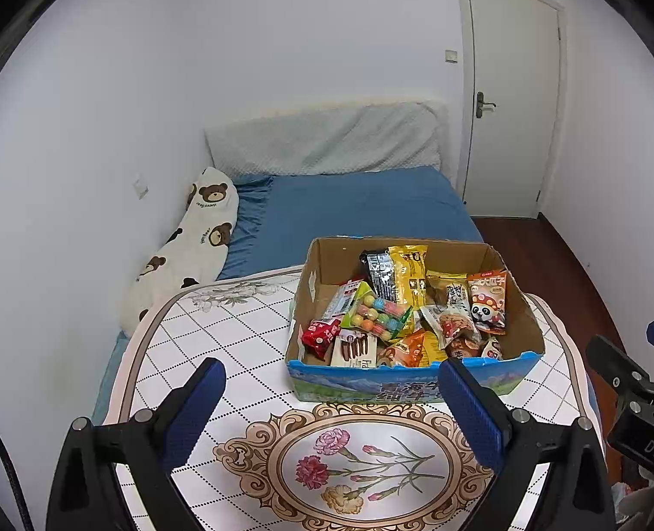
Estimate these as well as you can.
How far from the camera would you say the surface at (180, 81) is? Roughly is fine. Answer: about 114 cm
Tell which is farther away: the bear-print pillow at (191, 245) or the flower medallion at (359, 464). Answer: the bear-print pillow
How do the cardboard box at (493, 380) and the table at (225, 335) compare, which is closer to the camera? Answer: the cardboard box
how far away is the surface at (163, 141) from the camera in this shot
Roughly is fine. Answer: about 112 cm
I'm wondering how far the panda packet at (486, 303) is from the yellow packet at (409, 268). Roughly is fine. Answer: about 15 cm
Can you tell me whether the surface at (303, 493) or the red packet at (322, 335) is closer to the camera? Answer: the surface at (303, 493)
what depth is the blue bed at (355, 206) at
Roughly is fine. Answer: about 132 cm
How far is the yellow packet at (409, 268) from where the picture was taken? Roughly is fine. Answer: about 43 cm
